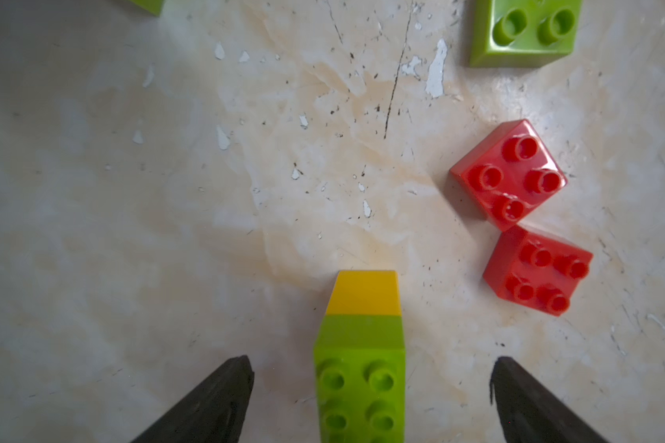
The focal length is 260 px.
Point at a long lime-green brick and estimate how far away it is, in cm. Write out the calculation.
Position in the image: (359, 351)
Edge pixels: (316, 392), (404, 392)
Apparent size = 404 - 316 = 88 px
True size ≈ 3.0 cm
Depth = focal length × true size / apparent size = 260 × 3.0 / 88 = 8.9 cm
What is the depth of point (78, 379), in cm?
17.3
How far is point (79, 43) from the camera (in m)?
0.121
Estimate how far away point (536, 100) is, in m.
0.118
